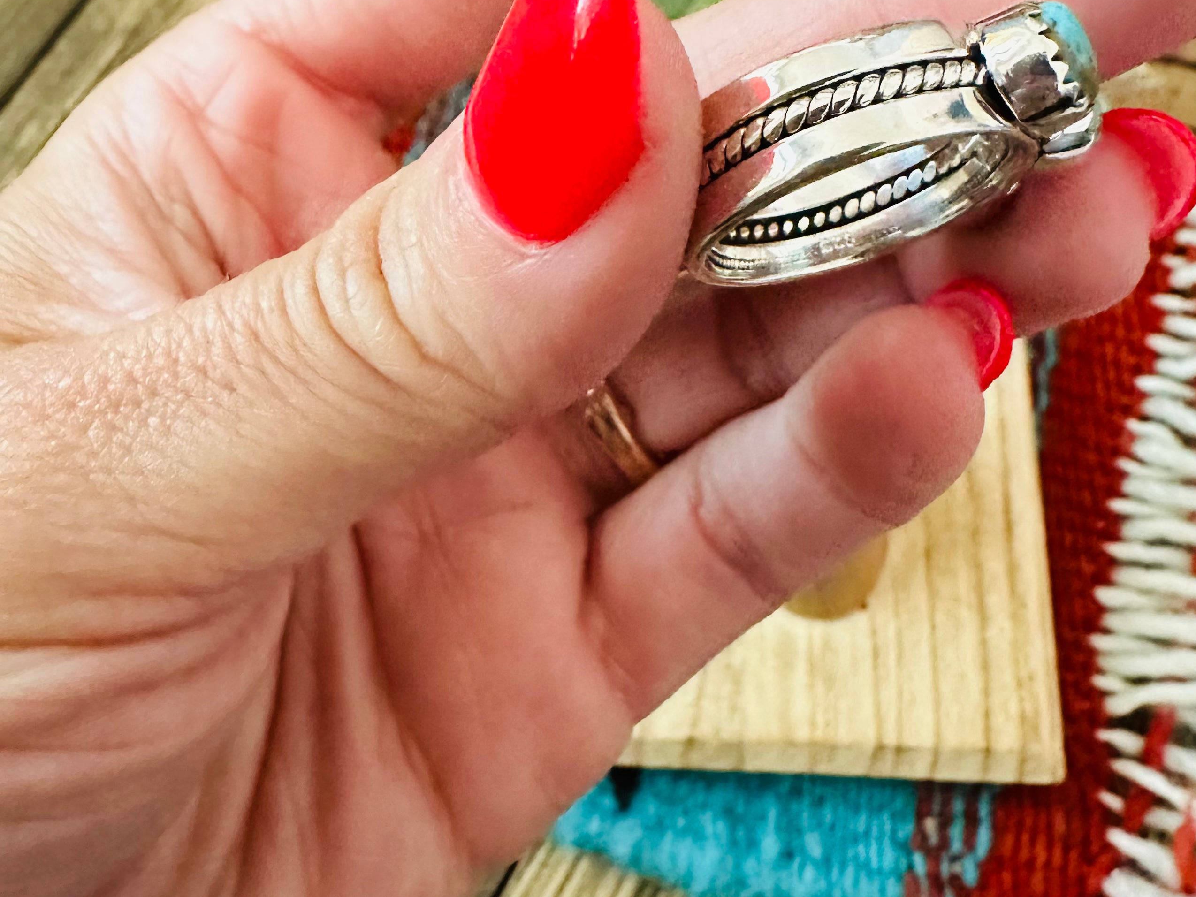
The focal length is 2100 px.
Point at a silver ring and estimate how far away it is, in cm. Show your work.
Pixel: (886, 140)
Edges: (693, 227), (1090, 53)
Size in pixels = √((1090 - 693)² + (227 - 53)²) = 433 px
Physical size ≈ 2.6 cm
Depth = focal length × physical size / size in pixels = 2100 × 2.6 / 433 = 12.6 cm
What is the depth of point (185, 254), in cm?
15.6
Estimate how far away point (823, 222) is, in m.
0.14
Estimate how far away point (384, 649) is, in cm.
15.5
